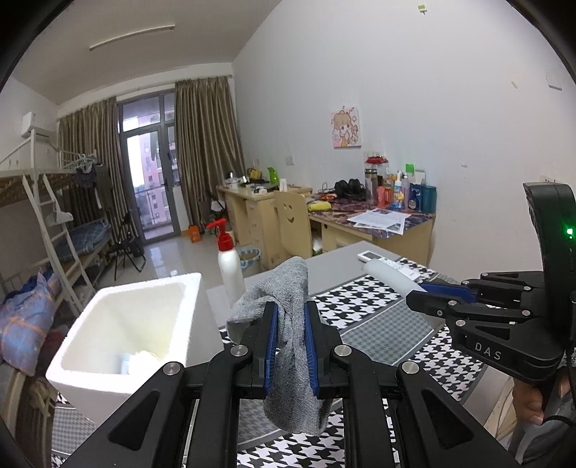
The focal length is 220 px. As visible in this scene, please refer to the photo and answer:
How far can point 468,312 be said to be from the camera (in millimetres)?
109

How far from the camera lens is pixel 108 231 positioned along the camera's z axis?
2539mm

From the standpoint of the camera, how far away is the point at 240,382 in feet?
0.217

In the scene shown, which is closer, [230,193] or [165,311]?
[165,311]

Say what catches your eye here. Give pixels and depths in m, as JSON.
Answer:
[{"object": "grey sock", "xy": [288, 345], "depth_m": 0.110}]

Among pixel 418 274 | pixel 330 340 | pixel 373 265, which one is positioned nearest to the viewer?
pixel 330 340

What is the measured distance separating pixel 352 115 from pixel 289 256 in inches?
44.29

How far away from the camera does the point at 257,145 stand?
289.9 centimetres

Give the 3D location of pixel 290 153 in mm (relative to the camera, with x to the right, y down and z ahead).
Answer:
(8, -1036, 2207)

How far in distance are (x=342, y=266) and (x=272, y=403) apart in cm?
51.7

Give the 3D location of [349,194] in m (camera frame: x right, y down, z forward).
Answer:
(0.387, -0.363, 1.368)

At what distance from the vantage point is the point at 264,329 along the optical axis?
0.093 meters

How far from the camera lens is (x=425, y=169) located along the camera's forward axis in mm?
1007

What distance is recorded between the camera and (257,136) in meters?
2.824

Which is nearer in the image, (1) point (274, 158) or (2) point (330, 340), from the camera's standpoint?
(2) point (330, 340)

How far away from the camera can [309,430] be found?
0.267ft

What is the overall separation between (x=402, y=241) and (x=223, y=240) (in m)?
0.815

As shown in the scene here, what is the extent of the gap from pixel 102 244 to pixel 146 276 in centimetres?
96.8
